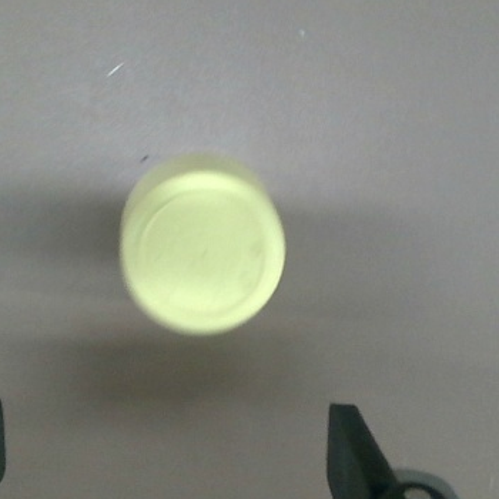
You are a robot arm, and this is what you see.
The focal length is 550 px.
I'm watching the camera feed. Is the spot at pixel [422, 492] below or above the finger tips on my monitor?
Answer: below
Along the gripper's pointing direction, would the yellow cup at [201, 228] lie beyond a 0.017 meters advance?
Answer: yes
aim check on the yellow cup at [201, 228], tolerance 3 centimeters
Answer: no
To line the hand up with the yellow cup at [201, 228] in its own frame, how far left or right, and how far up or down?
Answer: right by 0.009 meters, then up by 0.053 meters
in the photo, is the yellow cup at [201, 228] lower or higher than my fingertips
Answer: higher
